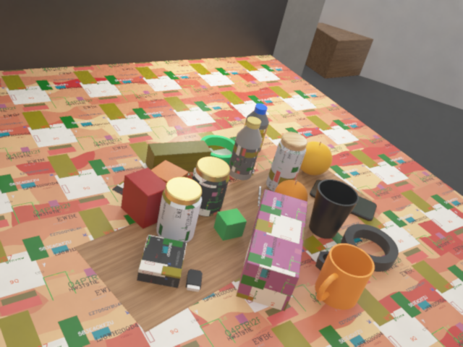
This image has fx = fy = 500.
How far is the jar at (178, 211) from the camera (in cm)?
89.7
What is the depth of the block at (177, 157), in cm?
108.6
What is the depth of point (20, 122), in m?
1.12
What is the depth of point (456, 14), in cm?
367.7
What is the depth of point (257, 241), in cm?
84.5
